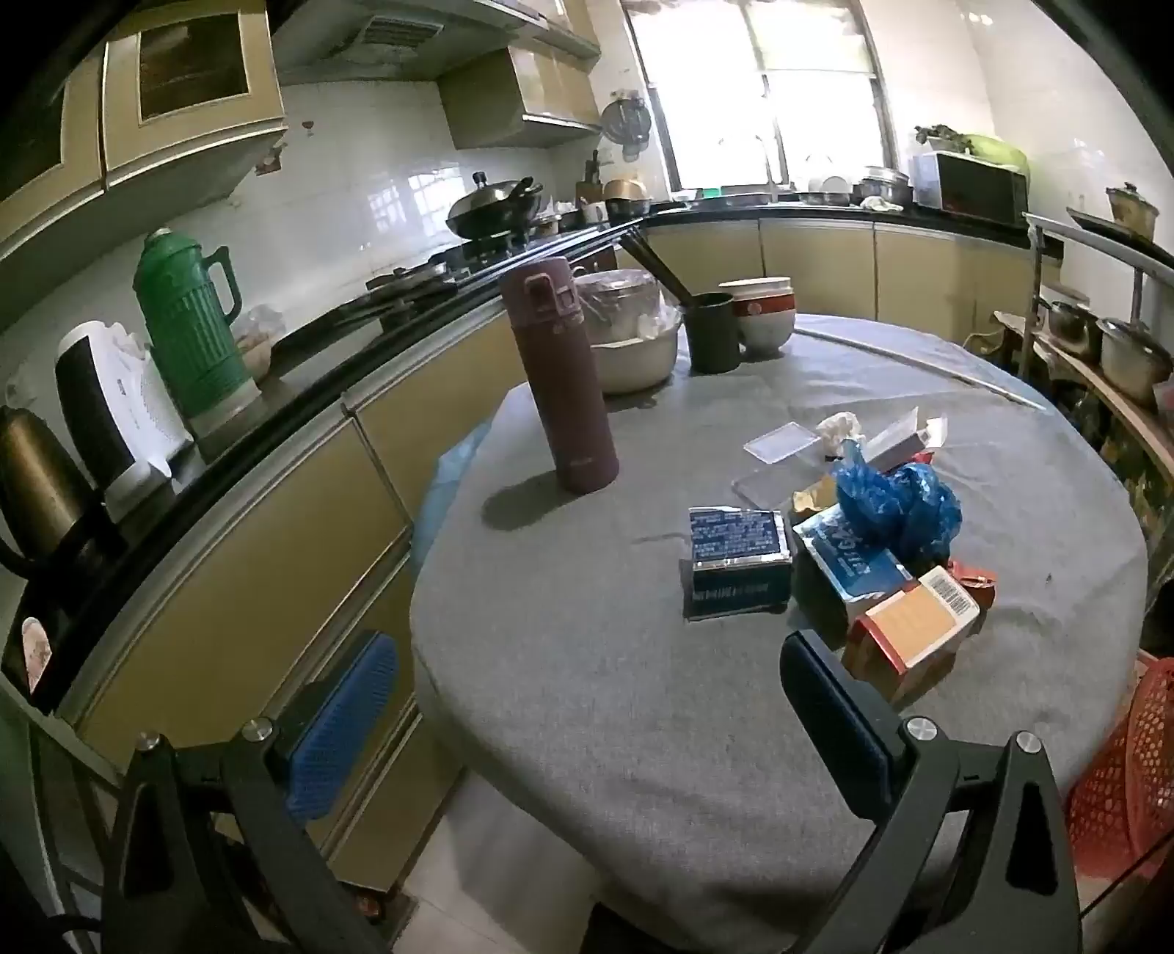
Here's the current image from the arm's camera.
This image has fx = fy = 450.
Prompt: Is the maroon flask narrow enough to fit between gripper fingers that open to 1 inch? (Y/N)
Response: N

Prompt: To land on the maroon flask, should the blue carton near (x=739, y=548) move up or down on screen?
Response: up

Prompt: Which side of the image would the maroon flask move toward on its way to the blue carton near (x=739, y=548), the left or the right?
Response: right

